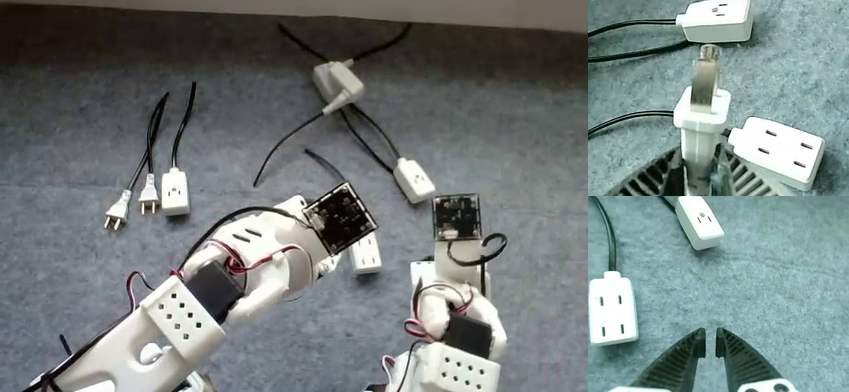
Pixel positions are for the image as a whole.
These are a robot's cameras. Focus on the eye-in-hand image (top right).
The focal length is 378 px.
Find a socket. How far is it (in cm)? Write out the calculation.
Pixel: (781, 150)
Endpoints: (730, 132), (818, 167)
Apparent size = sqrt((818 - 730)^2 + (167 - 132)^2) = 95 px
Real size ≈ 5.7 cm
Depth = focal length * real size / apparent size = 378 * 5.7 / 95 = 22.7 cm
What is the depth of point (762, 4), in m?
0.297
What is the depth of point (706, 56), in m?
0.104
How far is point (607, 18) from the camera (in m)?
0.336
